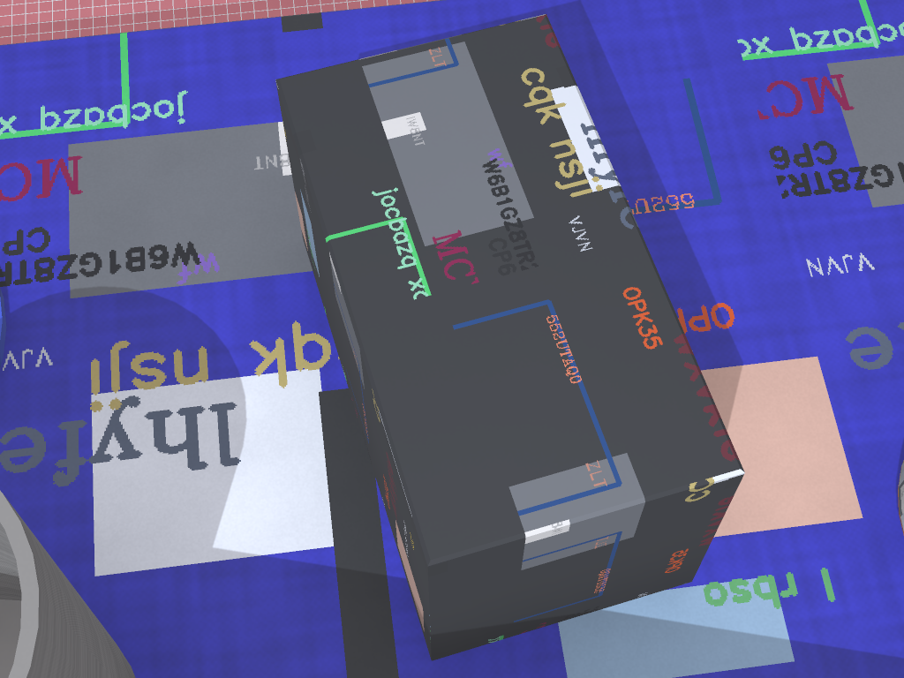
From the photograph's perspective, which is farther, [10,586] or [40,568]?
[10,586]

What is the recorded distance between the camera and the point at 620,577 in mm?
330

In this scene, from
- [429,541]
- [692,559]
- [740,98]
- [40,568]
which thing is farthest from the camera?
[740,98]

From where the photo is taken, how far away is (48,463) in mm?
368

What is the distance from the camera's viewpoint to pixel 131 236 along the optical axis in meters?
0.40

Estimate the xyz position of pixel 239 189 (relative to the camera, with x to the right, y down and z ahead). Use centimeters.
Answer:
(-6.0, -4.3, 40.7)

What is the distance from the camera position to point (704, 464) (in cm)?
29.0

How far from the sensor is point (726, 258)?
39.7 centimetres

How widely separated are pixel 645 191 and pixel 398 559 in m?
0.13

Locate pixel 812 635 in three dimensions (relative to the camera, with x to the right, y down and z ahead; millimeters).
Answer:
(88, 72, 348)

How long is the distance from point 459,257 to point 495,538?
0.07 m

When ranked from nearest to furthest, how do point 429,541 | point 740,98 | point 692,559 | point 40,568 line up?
point 40,568
point 429,541
point 692,559
point 740,98

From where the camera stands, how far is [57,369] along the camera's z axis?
38.1 cm

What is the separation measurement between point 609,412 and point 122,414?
14.3 centimetres

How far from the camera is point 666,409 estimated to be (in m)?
0.30

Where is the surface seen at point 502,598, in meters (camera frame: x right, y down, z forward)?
(0.011, 0.057, 0.316)

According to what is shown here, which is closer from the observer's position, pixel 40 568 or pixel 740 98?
pixel 40 568

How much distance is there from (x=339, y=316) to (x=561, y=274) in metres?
0.06

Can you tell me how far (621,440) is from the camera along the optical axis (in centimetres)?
29.3

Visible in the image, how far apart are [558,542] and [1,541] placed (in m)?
0.12

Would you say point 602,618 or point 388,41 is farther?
point 388,41

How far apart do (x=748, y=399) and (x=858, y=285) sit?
48 mm

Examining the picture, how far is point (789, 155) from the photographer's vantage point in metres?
0.41
